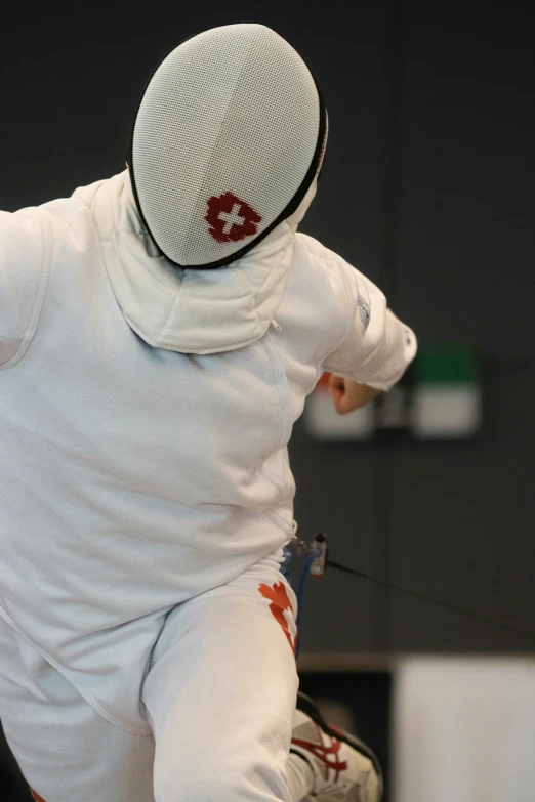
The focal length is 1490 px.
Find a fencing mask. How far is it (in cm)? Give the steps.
Pixel: (224, 143)
Edges: (181, 266), (263, 27)
Size in the image = √((263 − 181)² + (266 − 27)²) = 253 px
Actual size ≈ 28.0 cm
Distance from the camera = focal length × actual size / size in the image = 1490 × 28.0 / 253 = 164.9 cm
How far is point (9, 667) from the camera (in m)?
1.874
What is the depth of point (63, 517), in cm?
173.2
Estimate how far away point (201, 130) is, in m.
1.636
